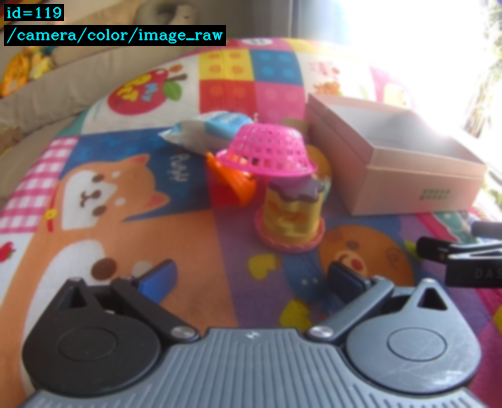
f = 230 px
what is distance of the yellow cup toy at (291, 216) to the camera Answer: about 161 mm
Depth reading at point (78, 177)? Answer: about 235 mm
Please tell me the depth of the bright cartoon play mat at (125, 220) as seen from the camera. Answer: about 193 mm
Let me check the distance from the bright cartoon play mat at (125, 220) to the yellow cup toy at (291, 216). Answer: about 147 mm
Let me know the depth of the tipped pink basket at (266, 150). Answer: about 163 mm
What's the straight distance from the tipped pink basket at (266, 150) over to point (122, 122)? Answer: about 278 mm
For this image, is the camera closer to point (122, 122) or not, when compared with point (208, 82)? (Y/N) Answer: Y
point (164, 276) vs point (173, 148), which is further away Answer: point (173, 148)
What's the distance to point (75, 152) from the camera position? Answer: about 264 mm
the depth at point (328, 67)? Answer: about 427 mm
